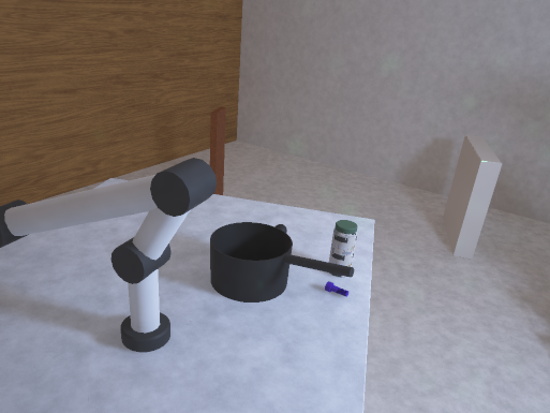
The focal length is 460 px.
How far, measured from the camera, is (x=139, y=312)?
868 millimetres

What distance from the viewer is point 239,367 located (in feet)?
2.862

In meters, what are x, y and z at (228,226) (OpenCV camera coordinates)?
(-0.120, 0.055, 1.181)

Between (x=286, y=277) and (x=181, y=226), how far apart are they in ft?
1.433

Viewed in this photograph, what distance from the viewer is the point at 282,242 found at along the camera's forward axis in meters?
1.177

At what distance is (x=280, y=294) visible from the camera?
110.9 centimetres

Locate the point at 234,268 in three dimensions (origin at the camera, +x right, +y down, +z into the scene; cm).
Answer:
(-9.4, 14.4, 103.6)

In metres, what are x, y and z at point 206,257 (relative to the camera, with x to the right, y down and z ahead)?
(-0.188, 0.143, 1.241)

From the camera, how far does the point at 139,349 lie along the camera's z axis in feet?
2.878

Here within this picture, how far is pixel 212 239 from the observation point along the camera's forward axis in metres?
1.126

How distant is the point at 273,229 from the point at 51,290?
0.554 meters

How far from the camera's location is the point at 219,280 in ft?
3.532

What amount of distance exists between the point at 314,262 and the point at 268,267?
106 mm

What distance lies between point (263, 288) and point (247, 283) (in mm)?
41

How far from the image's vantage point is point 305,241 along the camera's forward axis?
1.375 metres

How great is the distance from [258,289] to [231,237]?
19.5 cm

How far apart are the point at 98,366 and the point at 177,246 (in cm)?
48.8

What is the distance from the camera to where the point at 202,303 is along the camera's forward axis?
105.2 cm
